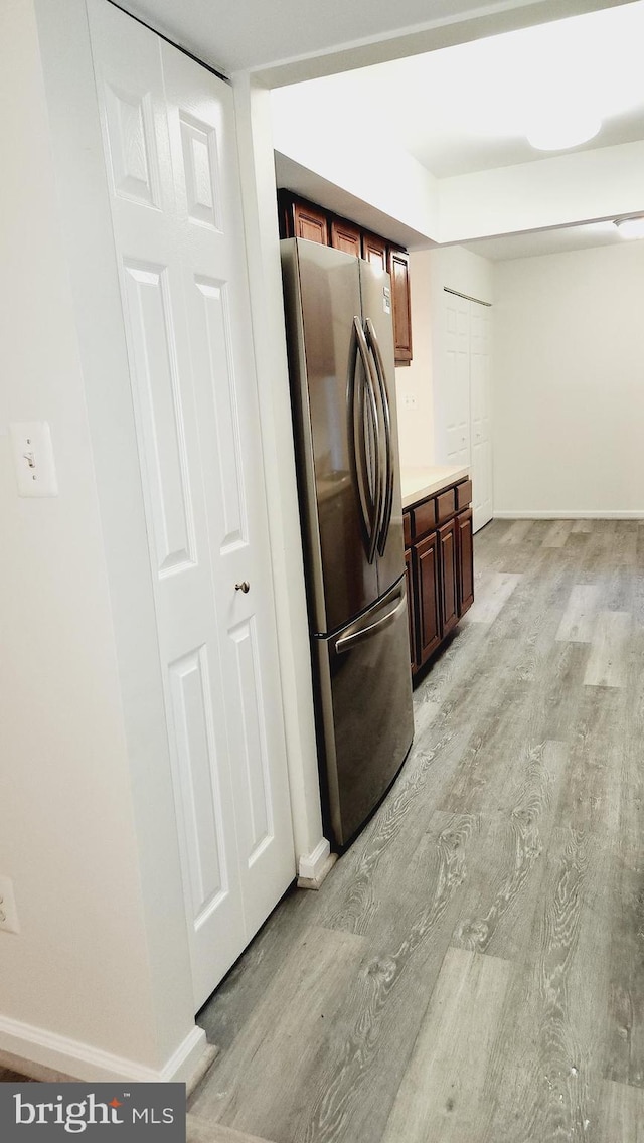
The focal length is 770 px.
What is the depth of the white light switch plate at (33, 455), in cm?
135.9
